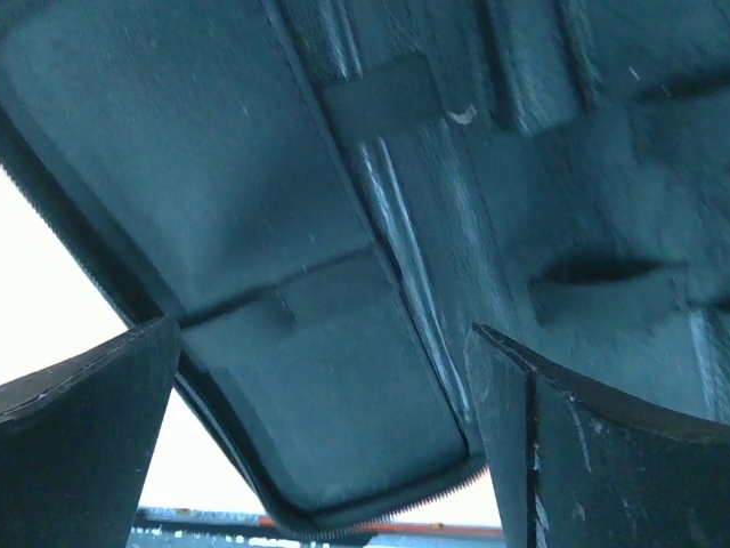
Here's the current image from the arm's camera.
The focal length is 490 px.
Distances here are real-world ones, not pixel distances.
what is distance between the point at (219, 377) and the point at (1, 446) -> 10.4 cm
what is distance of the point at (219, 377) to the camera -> 17.3 cm
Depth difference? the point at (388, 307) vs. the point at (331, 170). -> 2.3 cm
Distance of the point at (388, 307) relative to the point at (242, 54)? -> 9.0 cm
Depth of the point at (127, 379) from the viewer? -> 11.0 cm
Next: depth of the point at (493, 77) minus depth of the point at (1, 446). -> 5.5 cm
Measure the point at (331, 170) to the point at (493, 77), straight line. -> 5.1 cm
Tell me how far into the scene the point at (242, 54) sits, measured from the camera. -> 12.8 cm
